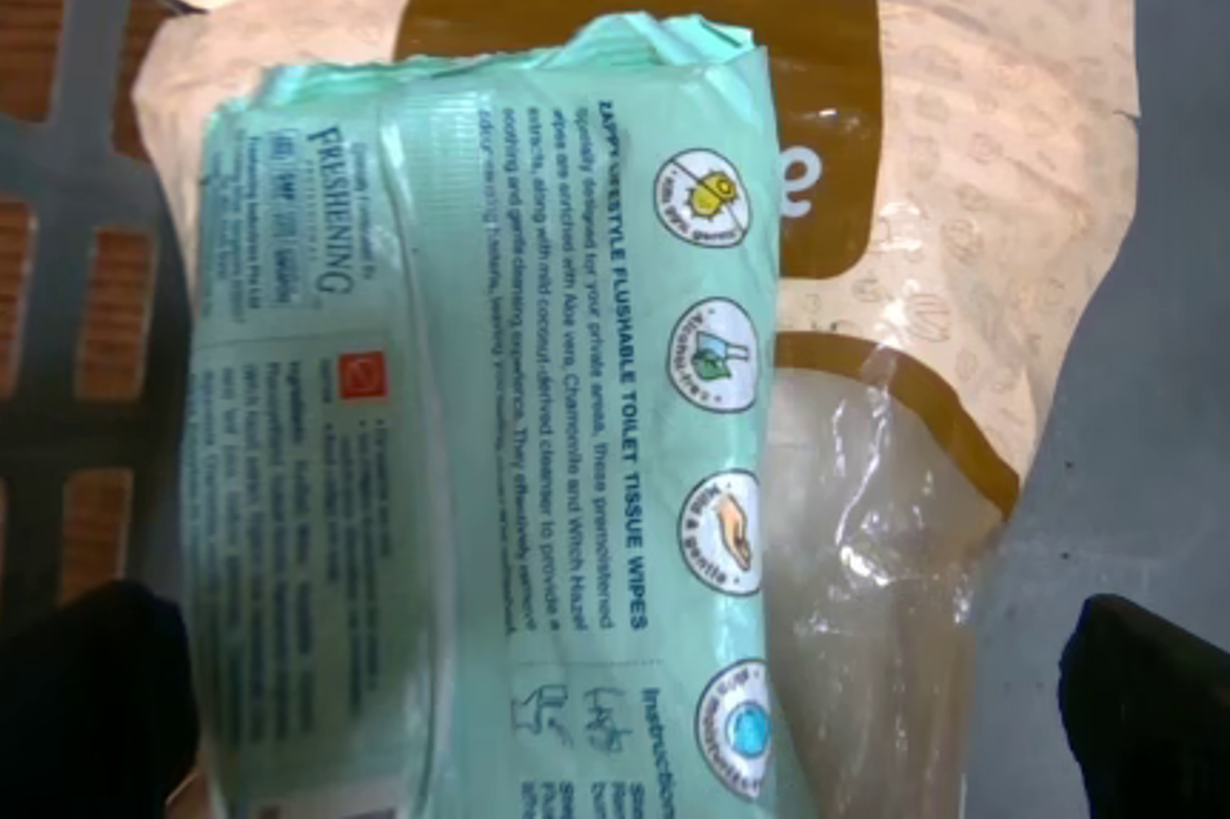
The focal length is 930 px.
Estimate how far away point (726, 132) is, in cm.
11.2
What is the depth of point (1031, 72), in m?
0.139
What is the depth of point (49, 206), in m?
0.130
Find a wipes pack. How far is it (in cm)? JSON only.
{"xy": [486, 329], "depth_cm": 10.4}
